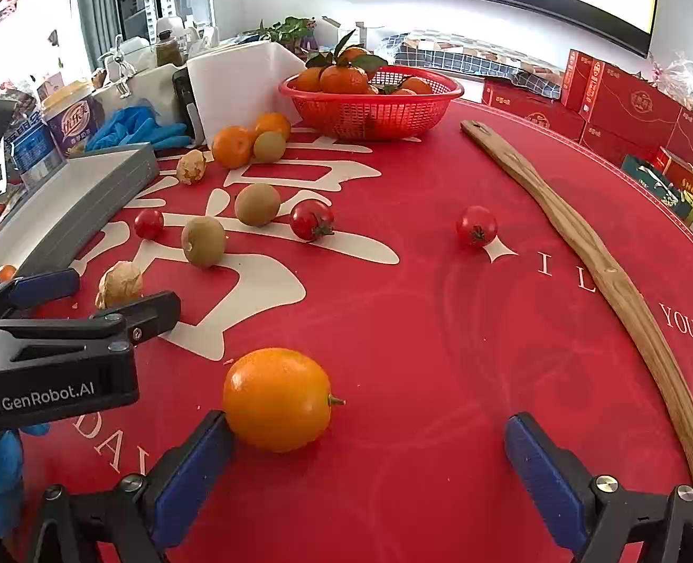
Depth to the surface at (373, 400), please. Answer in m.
The depth of the surface at (373, 400) is 0.114 meters.
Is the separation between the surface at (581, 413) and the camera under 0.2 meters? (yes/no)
Yes.
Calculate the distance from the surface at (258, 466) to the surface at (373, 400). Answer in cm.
Measured in 3D, the distance from the surface at (258, 466) to the surface at (373, 400) is 4.9 centimeters.
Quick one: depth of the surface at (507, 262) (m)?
From the viewpoint of this photo, the surface at (507, 262) is 0.160 meters away.
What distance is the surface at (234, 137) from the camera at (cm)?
From the lens, the surface at (234, 137) is about 22.9 centimeters away.
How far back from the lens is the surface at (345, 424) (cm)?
The camera sees the surface at (345, 424) at a depth of 10.8 centimeters.
